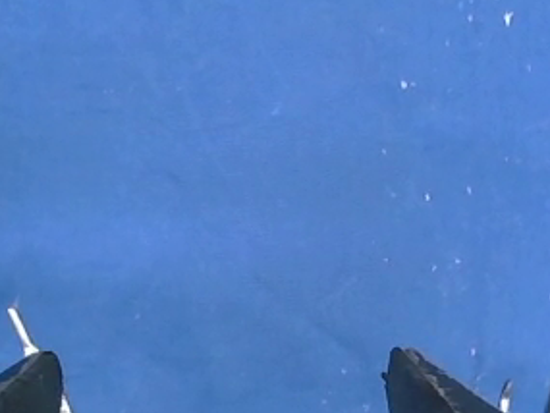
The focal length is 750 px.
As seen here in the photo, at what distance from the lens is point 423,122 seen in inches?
12.29

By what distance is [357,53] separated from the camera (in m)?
0.303

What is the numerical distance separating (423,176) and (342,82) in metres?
0.052

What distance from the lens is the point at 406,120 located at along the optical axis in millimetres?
311

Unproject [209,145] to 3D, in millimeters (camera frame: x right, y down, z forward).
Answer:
(-26, -23, 294)

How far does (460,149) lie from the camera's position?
31.7cm

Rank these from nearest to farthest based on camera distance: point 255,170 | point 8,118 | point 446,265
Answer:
point 8,118, point 255,170, point 446,265

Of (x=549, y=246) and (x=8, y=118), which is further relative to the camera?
(x=549, y=246)

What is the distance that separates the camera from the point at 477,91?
12.46 inches

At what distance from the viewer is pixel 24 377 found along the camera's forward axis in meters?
0.122

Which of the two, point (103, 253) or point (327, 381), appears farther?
point (327, 381)

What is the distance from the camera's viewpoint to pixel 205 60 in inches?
11.42

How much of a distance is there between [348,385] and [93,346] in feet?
0.353

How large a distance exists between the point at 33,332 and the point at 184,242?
6.8 centimetres

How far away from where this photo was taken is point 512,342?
1.093 ft

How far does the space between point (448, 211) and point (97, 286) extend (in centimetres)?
14.8

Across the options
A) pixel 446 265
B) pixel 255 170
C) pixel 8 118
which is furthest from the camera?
pixel 446 265

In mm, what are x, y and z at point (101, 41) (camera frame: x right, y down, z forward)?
(-65, -61, 281)

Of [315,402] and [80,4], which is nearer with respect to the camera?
[80,4]

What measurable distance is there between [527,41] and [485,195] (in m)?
0.067

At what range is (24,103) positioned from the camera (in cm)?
27.7

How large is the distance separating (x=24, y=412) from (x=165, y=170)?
17.7 cm

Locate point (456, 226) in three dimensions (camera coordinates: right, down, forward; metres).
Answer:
(0.077, 0.009, 0.320)
